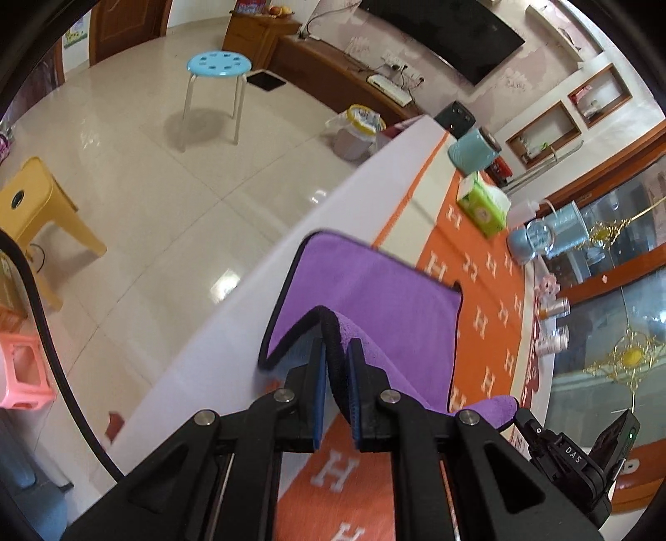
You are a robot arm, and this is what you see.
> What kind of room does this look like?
It looks like a living or dining area in a home, with a tiled floor and a wall-mounted TV.
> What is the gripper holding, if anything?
It is holding the edge of a purple cloth with black trim.
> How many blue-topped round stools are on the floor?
Just one.
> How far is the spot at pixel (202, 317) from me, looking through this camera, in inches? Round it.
36
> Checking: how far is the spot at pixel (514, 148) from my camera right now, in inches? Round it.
55
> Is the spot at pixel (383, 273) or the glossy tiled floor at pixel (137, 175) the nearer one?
spot at pixel (383, 273)
